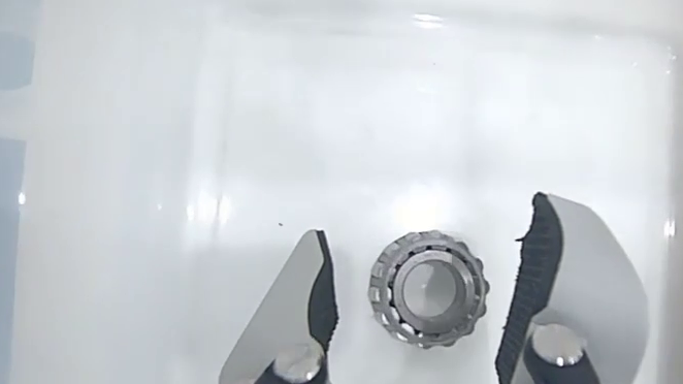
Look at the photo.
the bearing at pixel (427, 294) breadth:
3.7 cm.
distance camera to the bearing at pixel (427, 294):
15.6 cm.
